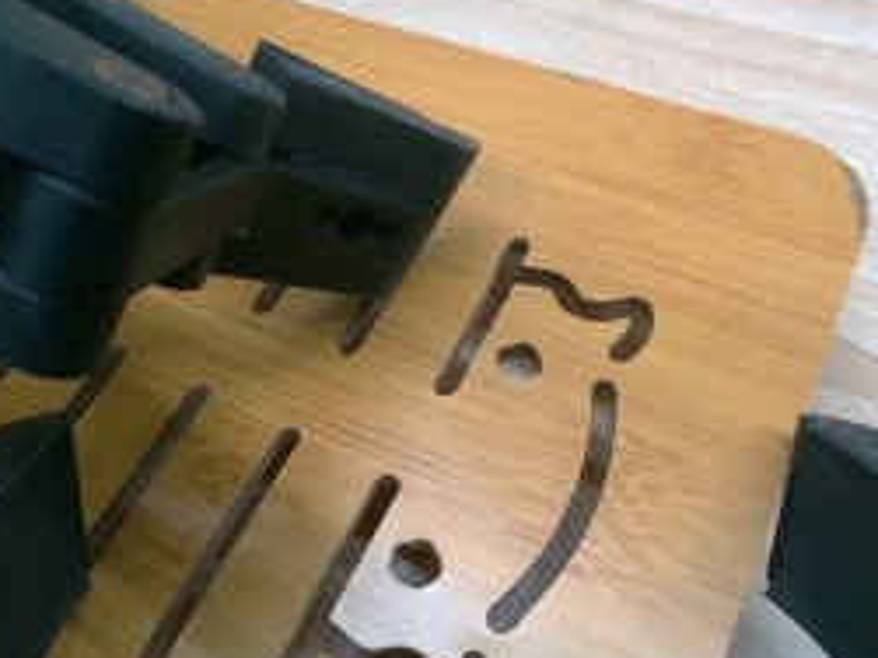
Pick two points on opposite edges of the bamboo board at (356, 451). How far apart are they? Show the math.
Physical size ≈ 8.2 cm
Opposite edges: (103, 399), (764, 536)
Size in the image = √((764 − 103)² + (536 − 399)²) = 675 px
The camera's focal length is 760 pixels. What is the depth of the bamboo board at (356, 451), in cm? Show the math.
Depth = focal length × physical size / size in the image = 760 × 8.2 / 675 = 9.2 cm
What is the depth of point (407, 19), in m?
0.168
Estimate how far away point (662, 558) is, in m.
0.083
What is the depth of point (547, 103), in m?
0.113
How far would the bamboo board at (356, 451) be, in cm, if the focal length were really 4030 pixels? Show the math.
Depth = focal length × physical size / size in the image = 4030 × 8.2 / 675 = 49.0 cm
